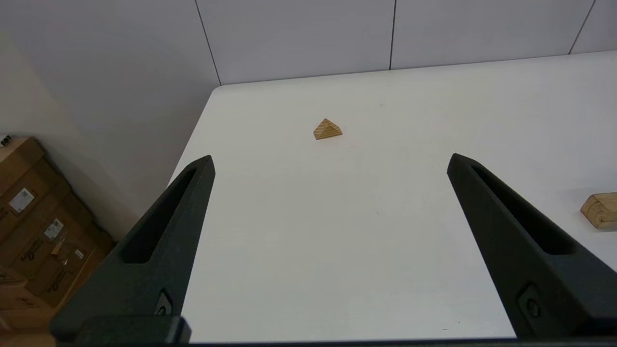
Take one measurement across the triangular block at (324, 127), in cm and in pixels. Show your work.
True span ≈ 4.2 cm
Endpoints: (314, 130), (337, 125)
Apparent span = √((337 − 314)² + (130 − 125)²) = 24 px
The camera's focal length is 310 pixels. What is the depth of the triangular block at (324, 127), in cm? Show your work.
Distance from the camera = focal length × true span / apparent span = 310 × 4.2 / 24 = 54.2 cm
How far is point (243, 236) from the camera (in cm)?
39.6
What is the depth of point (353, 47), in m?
0.672
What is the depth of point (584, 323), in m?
0.059
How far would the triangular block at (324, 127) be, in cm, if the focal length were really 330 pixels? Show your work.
Distance from the camera = focal length × true span / apparent span = 330 × 4.2 / 24 = 57.8 cm
